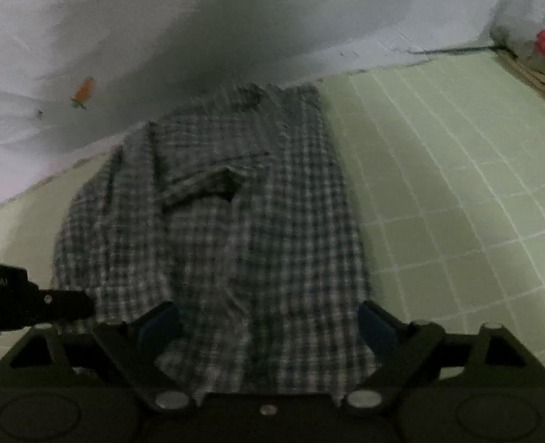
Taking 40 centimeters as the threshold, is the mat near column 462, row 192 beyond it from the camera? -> no
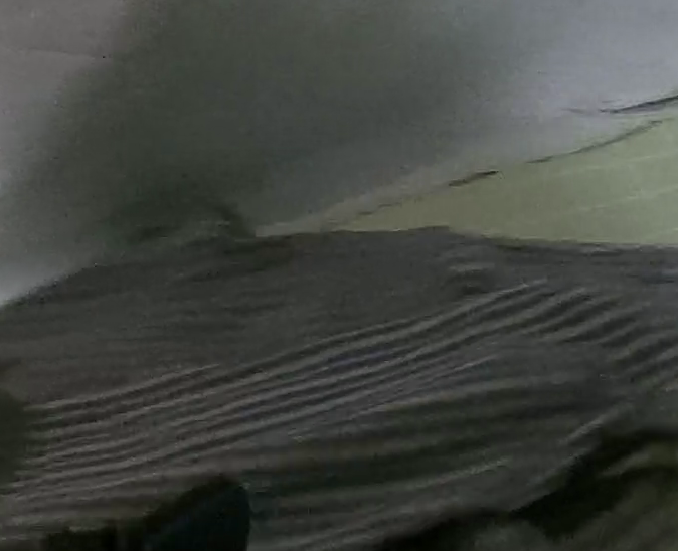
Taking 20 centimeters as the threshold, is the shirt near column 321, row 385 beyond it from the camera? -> yes
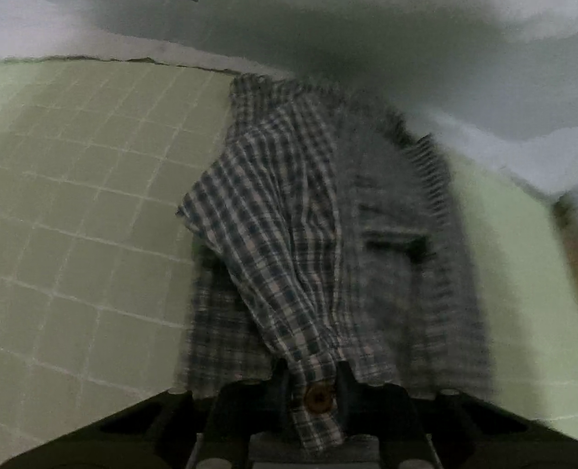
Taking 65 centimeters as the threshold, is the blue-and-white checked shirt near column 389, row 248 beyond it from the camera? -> no
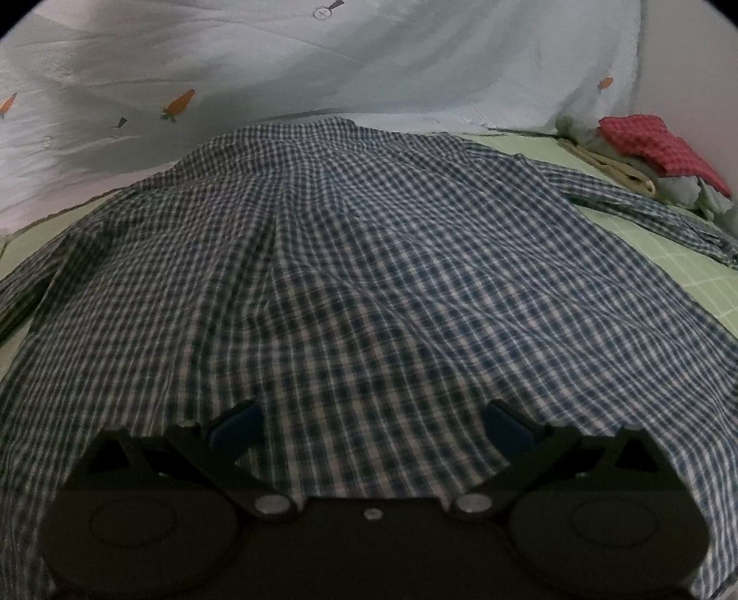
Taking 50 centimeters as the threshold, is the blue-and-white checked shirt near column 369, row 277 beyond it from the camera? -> no
